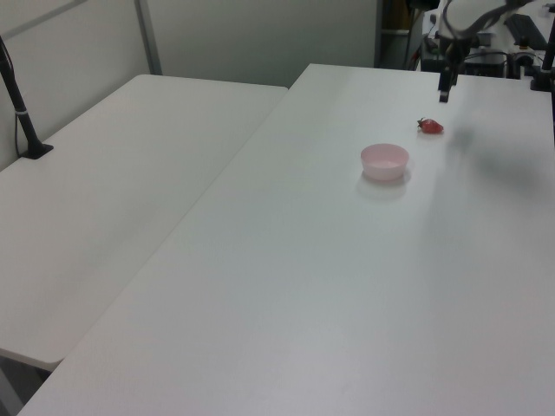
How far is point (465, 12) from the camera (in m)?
1.092
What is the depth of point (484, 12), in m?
1.071
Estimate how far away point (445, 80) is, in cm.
130.1
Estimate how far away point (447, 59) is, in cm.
130.0
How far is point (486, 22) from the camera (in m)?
1.086
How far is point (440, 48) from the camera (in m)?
1.305
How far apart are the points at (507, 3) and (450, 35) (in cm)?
22.7
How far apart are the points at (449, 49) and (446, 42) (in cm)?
1.9
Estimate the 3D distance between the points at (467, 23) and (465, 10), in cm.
2.7
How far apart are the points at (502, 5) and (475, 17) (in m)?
0.059
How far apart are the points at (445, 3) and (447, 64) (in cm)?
14.7
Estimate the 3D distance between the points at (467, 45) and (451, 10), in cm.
18.4
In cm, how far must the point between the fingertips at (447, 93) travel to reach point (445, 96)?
6.0
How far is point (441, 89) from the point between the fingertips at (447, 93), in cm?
8.8
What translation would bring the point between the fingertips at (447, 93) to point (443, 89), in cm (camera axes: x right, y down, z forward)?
-3.7, 0.9, -8.0
